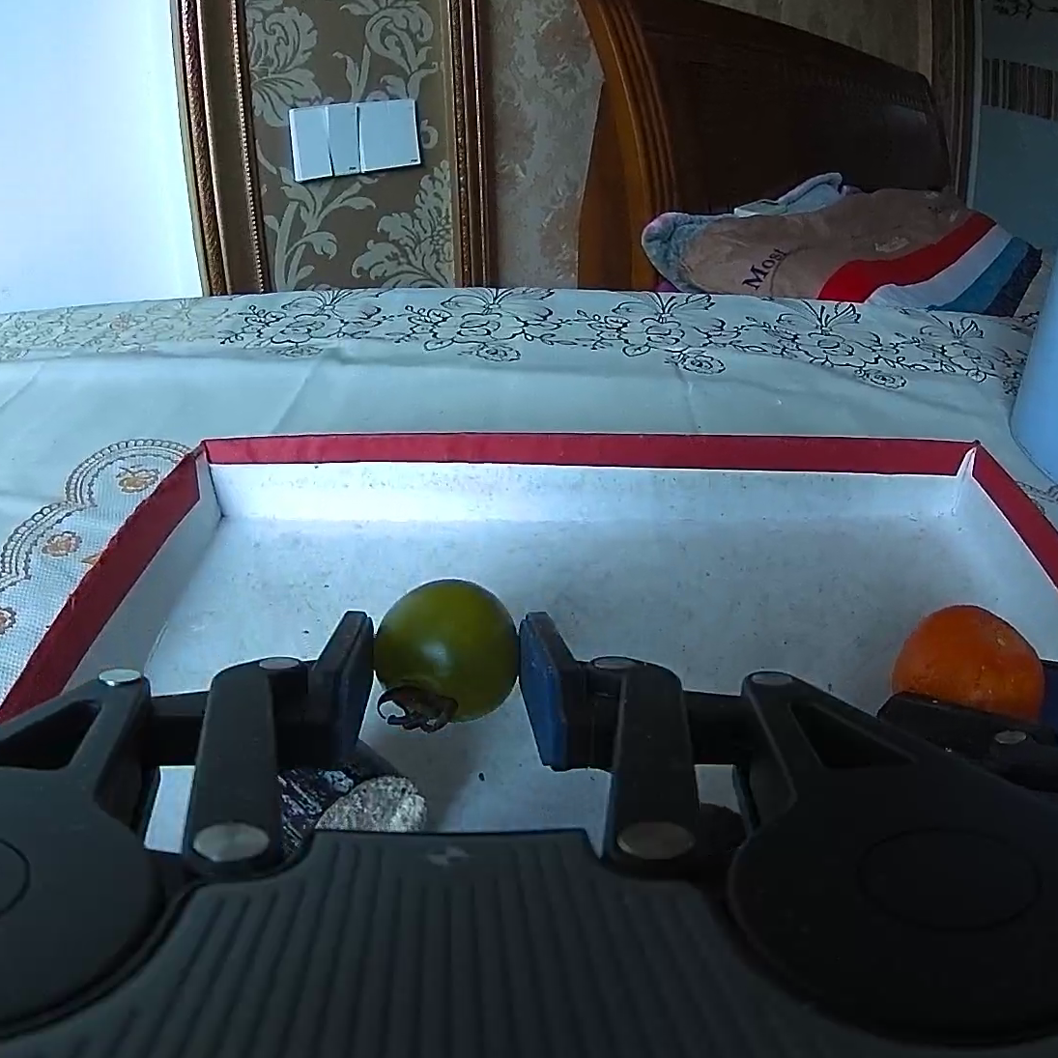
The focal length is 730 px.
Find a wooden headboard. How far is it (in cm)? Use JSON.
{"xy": [724, 106], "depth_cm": 112.1}
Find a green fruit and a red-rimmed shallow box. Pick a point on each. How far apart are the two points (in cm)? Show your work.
Green fruit: pixel (444, 647), depth ≈ 14.4 cm
Red-rimmed shallow box: pixel (719, 560), depth ≈ 23.9 cm
Offset in the image plane ≈ 9.6 cm
Depth offset = 23.9 - 14.4 = 9.5 cm
Straight-line distance = √(offset in the image plane² + depth offset²) = √(9.6² + 9.5²) = 13.5 cm
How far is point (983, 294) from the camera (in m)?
1.12
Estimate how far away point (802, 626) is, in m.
0.21
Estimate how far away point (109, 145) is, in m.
0.69
